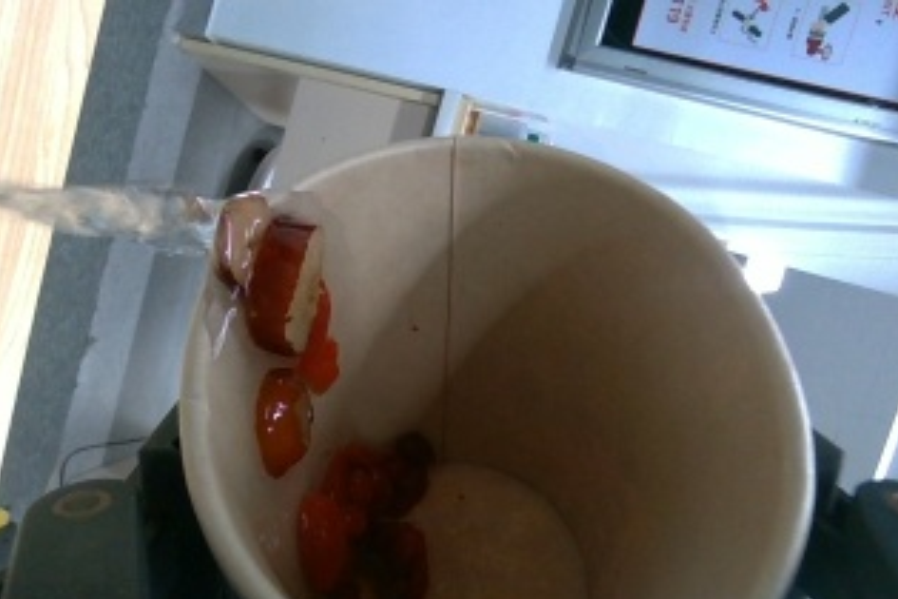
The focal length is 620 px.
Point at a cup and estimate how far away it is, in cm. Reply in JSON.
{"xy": [600, 355], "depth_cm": 11.3}
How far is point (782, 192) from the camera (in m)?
1.446
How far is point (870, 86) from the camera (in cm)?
126.6
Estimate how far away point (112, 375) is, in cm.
162.6
